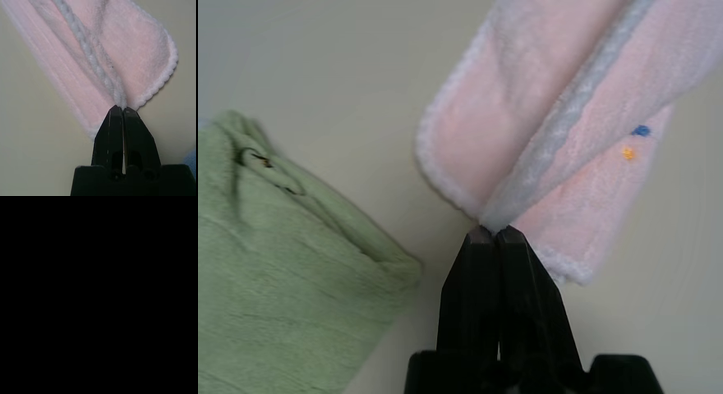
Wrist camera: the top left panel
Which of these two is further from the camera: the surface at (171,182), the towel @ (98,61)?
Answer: The towel @ (98,61).
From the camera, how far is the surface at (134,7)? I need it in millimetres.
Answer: 206 mm.
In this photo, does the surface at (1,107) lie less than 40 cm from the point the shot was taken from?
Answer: Yes.
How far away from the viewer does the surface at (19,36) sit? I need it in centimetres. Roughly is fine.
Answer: 19 cm.
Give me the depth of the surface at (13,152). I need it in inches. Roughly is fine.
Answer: 6 in.
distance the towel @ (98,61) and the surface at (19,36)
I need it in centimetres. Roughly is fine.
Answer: 10 cm.
